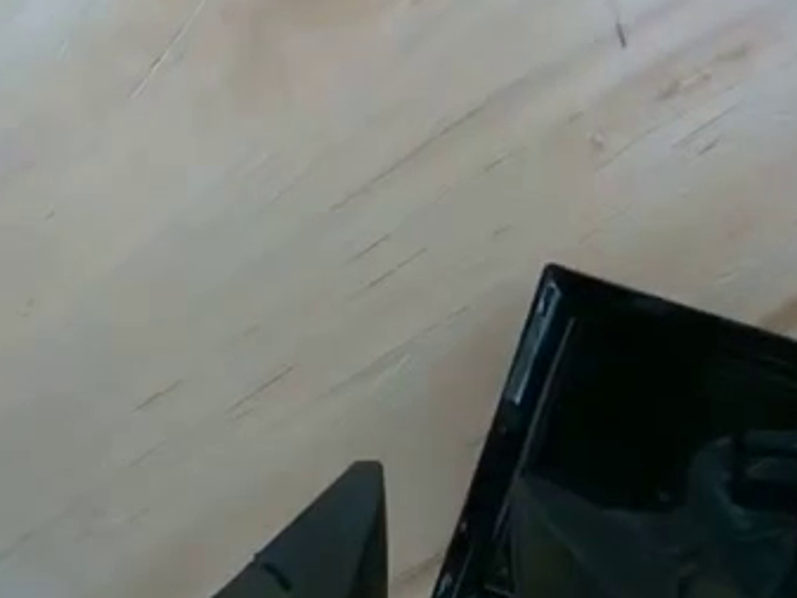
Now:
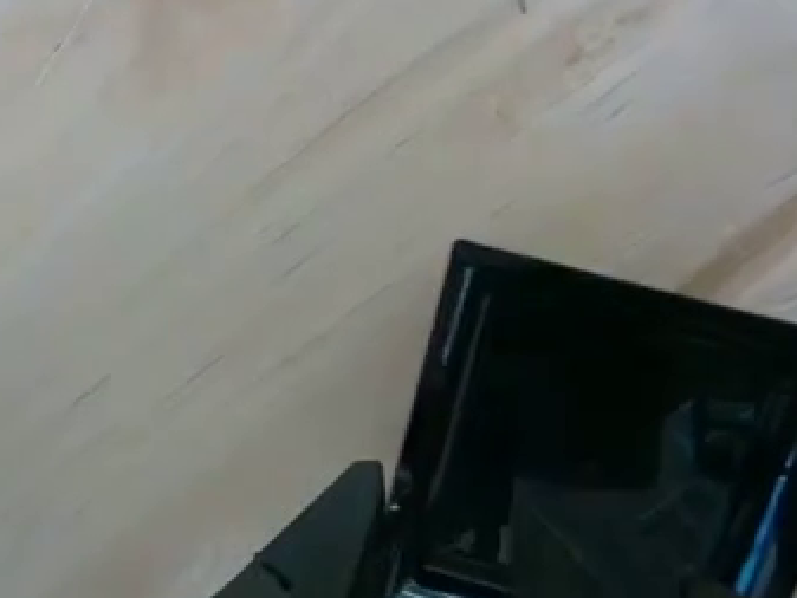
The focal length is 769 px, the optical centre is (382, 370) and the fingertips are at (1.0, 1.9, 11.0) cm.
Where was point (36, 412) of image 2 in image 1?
[104, 413]
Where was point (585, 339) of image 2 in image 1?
[670, 368]
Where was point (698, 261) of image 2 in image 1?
[782, 298]
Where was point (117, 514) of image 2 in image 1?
[176, 516]
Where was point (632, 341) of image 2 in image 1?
[717, 373]
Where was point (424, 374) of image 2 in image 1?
[504, 395]
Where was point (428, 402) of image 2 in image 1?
[504, 423]
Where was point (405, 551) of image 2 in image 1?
[468, 571]
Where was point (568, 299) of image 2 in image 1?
[652, 327]
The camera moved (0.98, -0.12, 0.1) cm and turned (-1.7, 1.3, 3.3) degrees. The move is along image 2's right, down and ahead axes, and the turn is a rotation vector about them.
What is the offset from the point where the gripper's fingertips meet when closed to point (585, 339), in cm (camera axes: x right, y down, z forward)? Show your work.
In image 1: (670, 368)
Lens distortion: small
With the camera's turn undone = (670, 368) rotated by (1.7, -1.3, -3.3) degrees = (649, 329)
Disparity in x = 649 - 585 = 64 px
Pixels from centre = 649 - 382 = 267 px
Depth = (focal length * move right - pixels from centre * move ahead) / disparity = (769 * 0.98 - 267 * 0.1) / 64 = (753.62 - 26.7) / 64 = 726.92 / 64 = 11.4 cm
Right of the camera = (x - centre x) * depth / focal length = (585 - 382) * 11.4 / 769 = 3.0 cm
Down from the camera = (y - centre y) * depth / focal length = (339 - 370) * 11.4 / 769 = -0.5 cm
Offset = (right, down, depth) - fingertips = (3.0, -0.5, 11.4) - (1.0, 1.9, 11.0) = (2.0, -2.4, 0.4) cm
Between the fingers? no
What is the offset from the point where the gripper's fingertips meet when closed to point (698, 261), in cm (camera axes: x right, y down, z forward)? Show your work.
In image 1: (782, 298)
Lens distortion: small
With the camera's turn undone = (782, 298) rotated by (1.7, -1.3, -3.3) degrees = (756, 254)
Disparity in x = 756 - 698 = 58 px
Pixels from centre = 756 - 382 = 374 px
Depth = (focal length * move right - pixels from centre * move ahead) / disparity = (769 * 0.98 - 374 * 0.1) / 58 = (753.62 - 37.4) / 58 = 716.22 / 58 = 12.3 cm
Right of the camera = (x - centre x) * depth / focal length = (698 - 382) * 12.3 / 769 = 5.1 cm
Down from the camera = (y - centre y) * depth / focal length = (261 - 370) * 12.3 / 769 = -1.7 cm
Offset = (right, down, depth) - fingertips = (5.1, -1.7, 12.3) - (1.0, 1.9, 11.0) = (4.1, -3.6, 1.3) cm
Between the fingers? no
